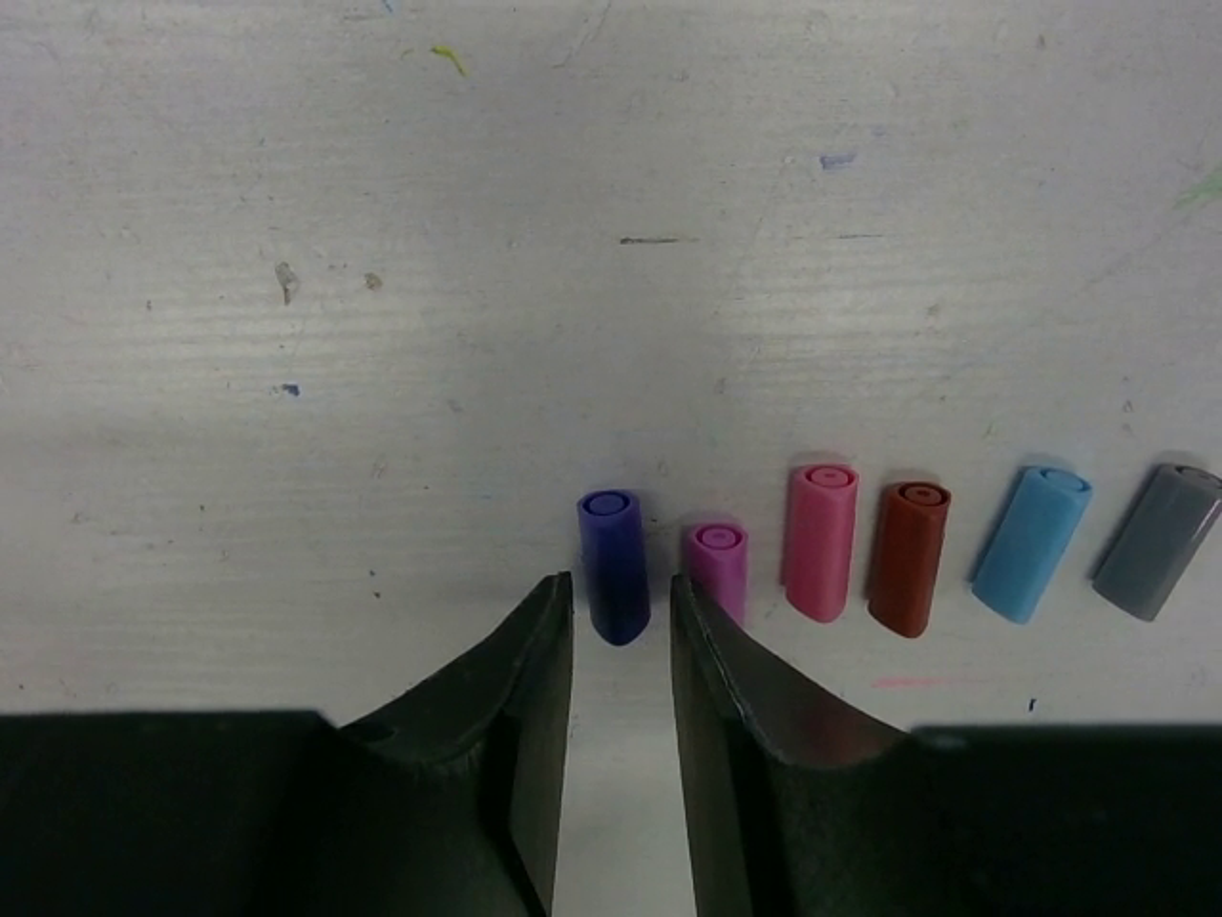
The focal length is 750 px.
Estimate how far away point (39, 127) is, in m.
0.118
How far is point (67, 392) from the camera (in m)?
0.139
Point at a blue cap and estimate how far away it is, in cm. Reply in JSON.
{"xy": [1028, 543], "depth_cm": 14.6}
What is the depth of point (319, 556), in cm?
15.6
